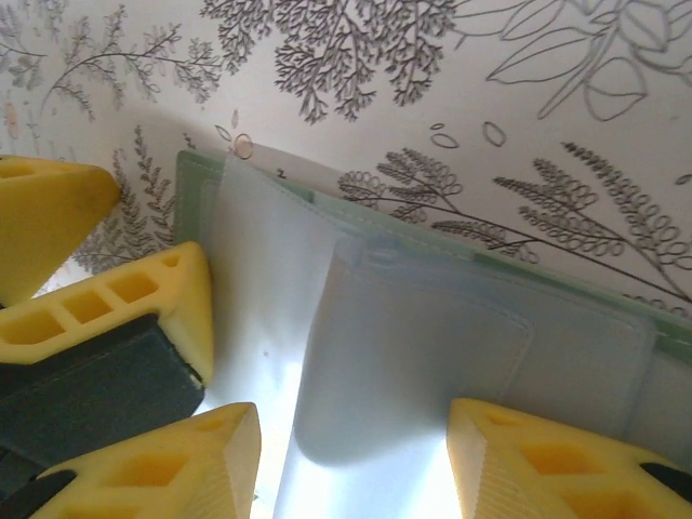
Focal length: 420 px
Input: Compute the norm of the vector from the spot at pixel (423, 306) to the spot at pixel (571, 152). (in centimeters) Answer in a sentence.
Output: I'd say 4 centimeters.
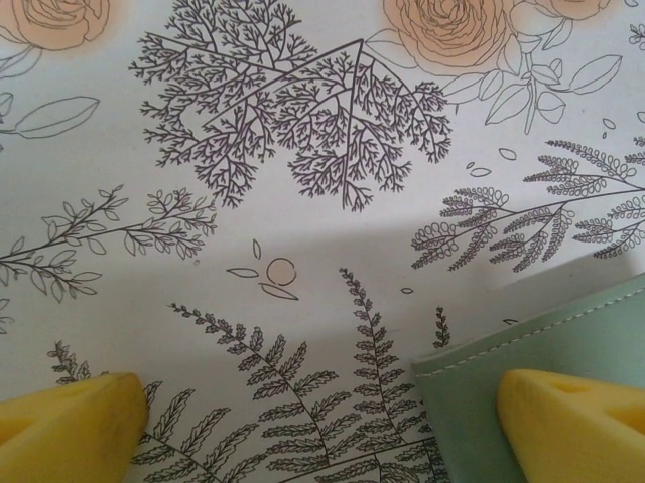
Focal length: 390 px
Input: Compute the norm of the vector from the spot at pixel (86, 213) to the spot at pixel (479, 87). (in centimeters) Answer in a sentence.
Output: I'd say 11 centimeters.
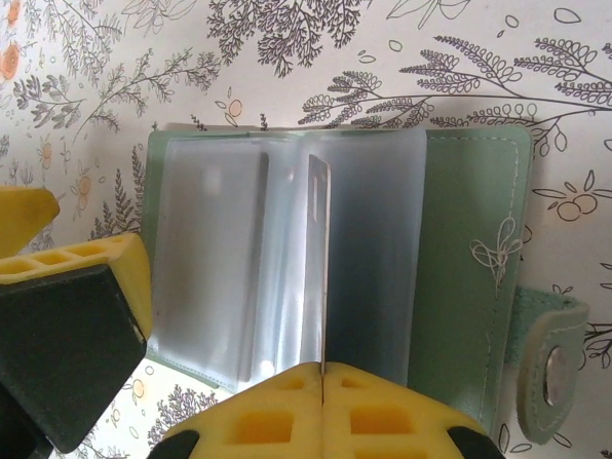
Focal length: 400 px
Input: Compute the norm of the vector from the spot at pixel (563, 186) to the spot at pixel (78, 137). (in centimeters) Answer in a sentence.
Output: I'd say 26 centimeters.
